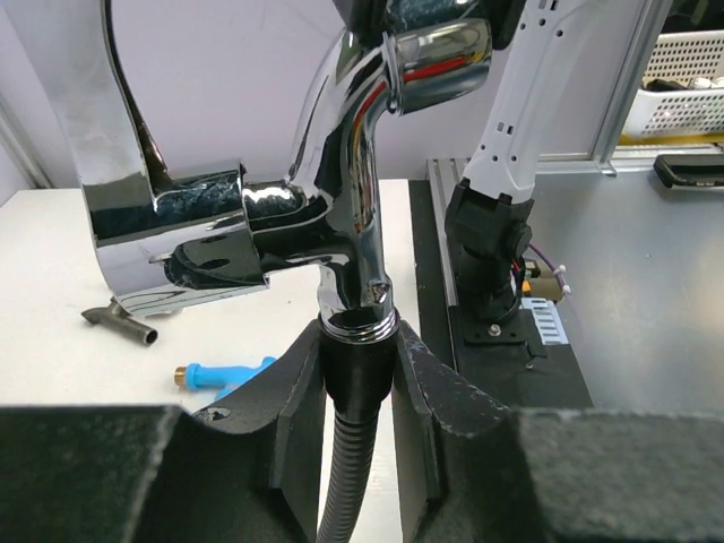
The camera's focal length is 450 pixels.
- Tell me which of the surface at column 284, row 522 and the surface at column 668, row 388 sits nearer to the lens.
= surface at column 284, row 522
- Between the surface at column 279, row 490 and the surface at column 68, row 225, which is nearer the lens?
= surface at column 279, row 490
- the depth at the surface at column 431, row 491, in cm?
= 6.2
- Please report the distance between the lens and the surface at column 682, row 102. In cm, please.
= 73.8
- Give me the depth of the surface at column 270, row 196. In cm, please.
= 9.2
